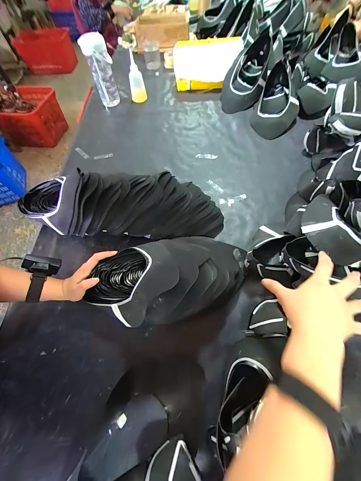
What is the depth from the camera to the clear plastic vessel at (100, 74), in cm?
78.4
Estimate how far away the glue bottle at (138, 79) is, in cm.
82.3
